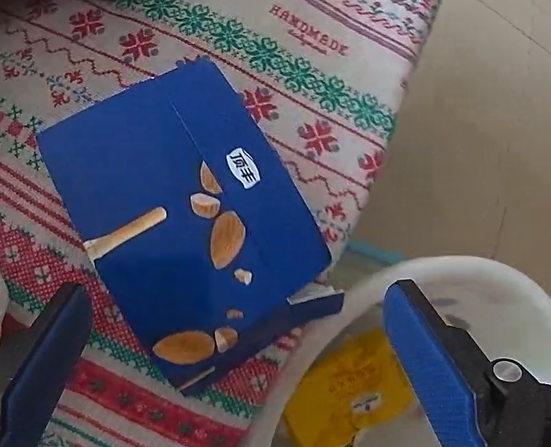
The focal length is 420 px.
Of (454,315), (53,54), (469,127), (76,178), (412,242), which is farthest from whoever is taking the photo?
(469,127)

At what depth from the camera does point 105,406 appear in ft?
0.435

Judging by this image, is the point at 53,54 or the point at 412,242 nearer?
the point at 53,54

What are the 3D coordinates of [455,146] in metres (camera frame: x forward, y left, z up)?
(0.558, -0.259, 0.103)

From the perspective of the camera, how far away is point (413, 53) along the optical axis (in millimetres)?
192

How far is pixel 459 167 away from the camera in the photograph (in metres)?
0.553

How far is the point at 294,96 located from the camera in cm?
17.0

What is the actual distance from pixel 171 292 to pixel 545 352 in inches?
7.92

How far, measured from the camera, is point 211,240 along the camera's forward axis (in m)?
0.130

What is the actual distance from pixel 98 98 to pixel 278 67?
0.076 meters

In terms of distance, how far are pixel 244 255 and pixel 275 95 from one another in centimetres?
7.2

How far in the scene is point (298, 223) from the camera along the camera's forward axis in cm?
14.0

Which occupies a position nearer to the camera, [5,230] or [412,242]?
[5,230]

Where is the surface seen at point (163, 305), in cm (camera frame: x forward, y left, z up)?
(12.2, 3.3, -2.5)

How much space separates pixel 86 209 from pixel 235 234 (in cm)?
4.7

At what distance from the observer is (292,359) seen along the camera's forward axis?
158 millimetres

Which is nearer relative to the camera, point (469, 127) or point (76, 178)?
point (76, 178)

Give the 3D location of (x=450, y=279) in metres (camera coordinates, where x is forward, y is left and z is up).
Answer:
(0.183, -0.081, -0.027)

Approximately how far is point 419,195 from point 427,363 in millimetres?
471

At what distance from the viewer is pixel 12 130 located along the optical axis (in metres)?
0.138

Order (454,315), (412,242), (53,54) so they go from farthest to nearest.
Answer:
1. (412,242)
2. (454,315)
3. (53,54)

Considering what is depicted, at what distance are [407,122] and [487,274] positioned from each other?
410 millimetres

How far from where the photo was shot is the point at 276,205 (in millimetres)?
138
